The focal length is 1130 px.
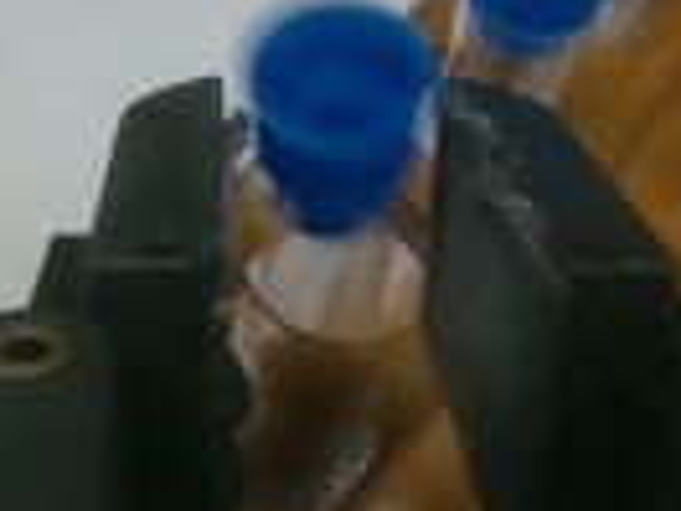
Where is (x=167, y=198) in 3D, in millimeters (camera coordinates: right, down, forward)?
(-13, -4, 81)

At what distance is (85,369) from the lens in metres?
0.07

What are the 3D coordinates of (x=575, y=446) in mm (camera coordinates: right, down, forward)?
(15, 13, 80)

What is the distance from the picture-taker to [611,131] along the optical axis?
0.14 metres

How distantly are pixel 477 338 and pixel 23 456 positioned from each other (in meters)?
0.04

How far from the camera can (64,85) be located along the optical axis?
254 mm

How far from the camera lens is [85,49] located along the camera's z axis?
262 millimetres

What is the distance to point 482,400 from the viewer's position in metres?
0.09

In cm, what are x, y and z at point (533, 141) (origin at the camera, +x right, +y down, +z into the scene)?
(1.5, -0.9, 8.9)

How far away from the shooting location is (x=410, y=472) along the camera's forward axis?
0.626 feet

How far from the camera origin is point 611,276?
0.243ft

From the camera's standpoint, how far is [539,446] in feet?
0.26

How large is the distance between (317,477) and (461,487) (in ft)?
0.31

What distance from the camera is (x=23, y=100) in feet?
0.82
